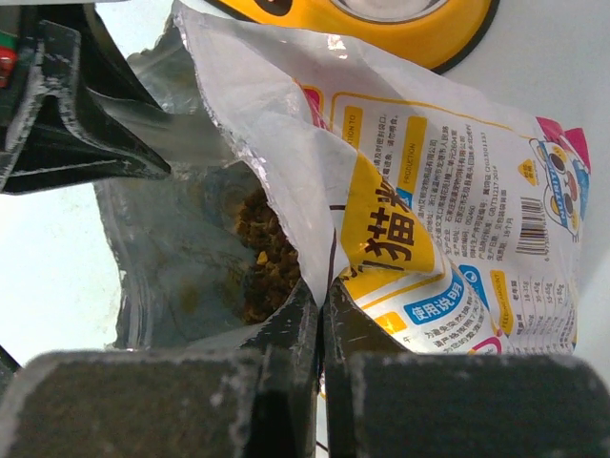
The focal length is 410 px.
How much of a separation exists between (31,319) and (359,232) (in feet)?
1.356

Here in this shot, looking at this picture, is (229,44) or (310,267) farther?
(229,44)

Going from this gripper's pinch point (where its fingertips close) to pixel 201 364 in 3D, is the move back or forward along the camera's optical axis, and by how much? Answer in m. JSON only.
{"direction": "back", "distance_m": 0.115}

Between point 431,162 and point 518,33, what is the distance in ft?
0.948

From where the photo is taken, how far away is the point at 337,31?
37.1 centimetres

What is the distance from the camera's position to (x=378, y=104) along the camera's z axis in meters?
0.180

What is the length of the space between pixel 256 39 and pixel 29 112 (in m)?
0.082

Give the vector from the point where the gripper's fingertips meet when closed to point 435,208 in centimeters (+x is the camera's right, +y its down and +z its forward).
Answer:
(5.7, -2.8, 4.5)

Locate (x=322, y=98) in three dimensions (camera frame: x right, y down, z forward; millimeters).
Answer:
(7, -54, 170)

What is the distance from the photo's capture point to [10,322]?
1.397 ft

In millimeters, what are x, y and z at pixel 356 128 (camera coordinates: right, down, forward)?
(23, -43, 177)

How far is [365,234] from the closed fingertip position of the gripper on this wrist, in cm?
2.3

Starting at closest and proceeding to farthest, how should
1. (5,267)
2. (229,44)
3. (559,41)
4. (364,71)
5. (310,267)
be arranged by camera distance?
(310,267)
(229,44)
(364,71)
(559,41)
(5,267)

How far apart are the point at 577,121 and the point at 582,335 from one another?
0.633ft

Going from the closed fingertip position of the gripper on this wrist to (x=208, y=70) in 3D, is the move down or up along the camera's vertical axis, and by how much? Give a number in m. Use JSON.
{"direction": "up", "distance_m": 0.073}

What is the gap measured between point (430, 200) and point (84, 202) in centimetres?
37.1

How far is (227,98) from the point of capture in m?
0.141

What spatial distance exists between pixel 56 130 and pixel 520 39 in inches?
15.76

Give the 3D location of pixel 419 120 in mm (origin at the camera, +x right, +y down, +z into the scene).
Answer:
(53, -50, 187)

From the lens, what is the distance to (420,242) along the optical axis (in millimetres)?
160

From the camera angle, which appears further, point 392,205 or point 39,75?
point 392,205

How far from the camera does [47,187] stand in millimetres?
198

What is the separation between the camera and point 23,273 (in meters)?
0.430

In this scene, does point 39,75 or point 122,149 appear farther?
point 122,149

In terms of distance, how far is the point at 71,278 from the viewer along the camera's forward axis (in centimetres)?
42.2

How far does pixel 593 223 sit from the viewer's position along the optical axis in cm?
35.3

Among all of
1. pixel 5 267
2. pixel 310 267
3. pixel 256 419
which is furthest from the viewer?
pixel 5 267
